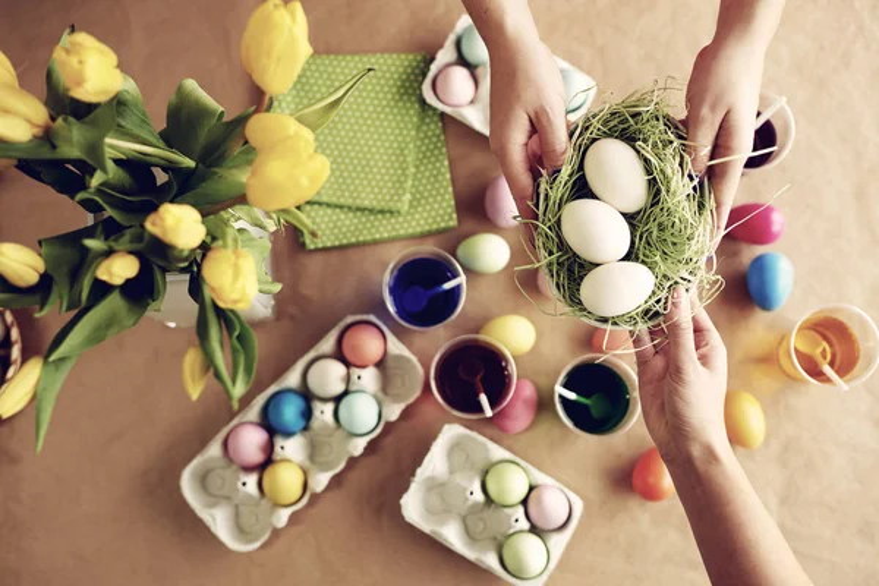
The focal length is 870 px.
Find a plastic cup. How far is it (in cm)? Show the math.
Position in the image: (838, 345)
Opposite edges: (778, 353), (878, 337)
Span in the image = √((878 - 778)² + (353 - 337)²) = 101 px
Physical span ≈ 8.7 cm
Depth = focal length · physical span / span in the image = 870 · 8.7 / 101 = 74.9 cm
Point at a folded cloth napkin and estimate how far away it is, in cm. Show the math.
Position in the image: (359, 153)
Opposite edges: (371, 56), (386, 239)
Span in the image = √((386 - 371)² + (239 - 56)²) = 184 px
Physical span ≈ 16.9 cm
Depth = focal length · physical span / span in the image = 870 · 16.9 / 184 = 79.9 cm
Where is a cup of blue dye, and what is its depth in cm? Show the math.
Position in the image: (424, 287)
Opposite edges: (384, 299), (465, 277)
Span in the image = √((465 - 384)² + (299 - 277)²) = 84 px
Physical span ≈ 7.4 cm
Depth = focal length · physical span / span in the image = 870 · 7.4 / 84 = 76.6 cm
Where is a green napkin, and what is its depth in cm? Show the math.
Position in the image: (365, 126)
Opposite edges: (358, 54), (374, 208)
Span in the image = √((374 - 358)² + (208 - 54)²) = 155 px
Physical span ≈ 14.3 cm
Depth = focal length · physical span / span in the image = 870 · 14.3 / 155 = 80.3 cm
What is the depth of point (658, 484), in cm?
74.5
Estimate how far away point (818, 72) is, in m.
0.83
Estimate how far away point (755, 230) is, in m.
0.79
